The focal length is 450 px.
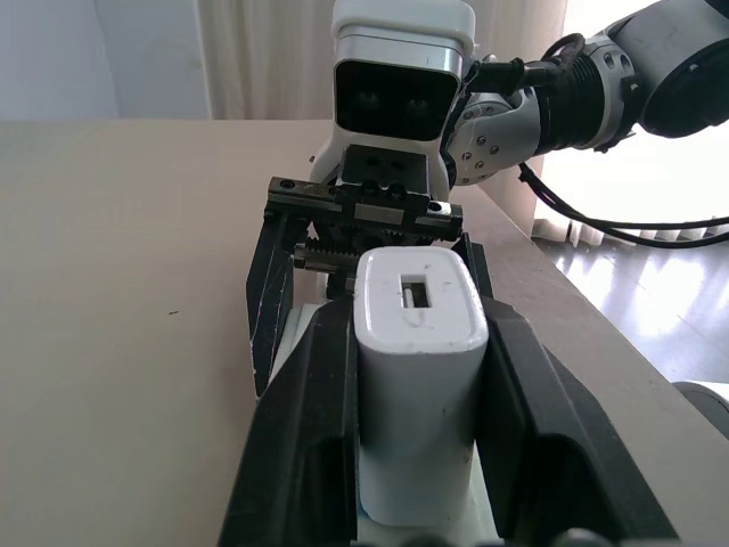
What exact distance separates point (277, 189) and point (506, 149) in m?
0.167

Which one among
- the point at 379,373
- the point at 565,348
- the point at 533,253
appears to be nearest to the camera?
the point at 379,373

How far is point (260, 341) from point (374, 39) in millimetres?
101

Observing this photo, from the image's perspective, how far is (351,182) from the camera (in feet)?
0.521

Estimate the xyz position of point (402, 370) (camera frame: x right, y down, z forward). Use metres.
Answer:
(0.006, 0.015, 0.070)

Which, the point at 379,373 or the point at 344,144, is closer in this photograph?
the point at 379,373

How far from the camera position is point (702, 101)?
0.822ft

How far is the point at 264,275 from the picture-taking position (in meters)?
0.158

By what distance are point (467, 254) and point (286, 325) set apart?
2.86 inches

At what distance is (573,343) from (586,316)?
26 millimetres

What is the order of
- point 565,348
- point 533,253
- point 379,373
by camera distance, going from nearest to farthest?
1. point 379,373
2. point 565,348
3. point 533,253

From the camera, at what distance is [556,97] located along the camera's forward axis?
0.262 meters

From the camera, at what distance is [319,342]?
0.074m

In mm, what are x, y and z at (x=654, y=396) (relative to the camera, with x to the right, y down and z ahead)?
(122, 51, 188)

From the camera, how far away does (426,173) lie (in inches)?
6.56

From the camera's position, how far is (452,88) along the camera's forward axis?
0.140m

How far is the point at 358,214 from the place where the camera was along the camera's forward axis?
0.166 metres

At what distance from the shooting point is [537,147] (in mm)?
279

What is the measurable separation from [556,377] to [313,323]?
1.60 inches

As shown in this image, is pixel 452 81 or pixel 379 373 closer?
pixel 379 373

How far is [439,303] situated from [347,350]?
19 millimetres

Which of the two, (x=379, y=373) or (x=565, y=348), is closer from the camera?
(x=379, y=373)

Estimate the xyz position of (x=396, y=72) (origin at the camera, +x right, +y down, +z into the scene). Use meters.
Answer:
(0.010, -0.062, 0.136)
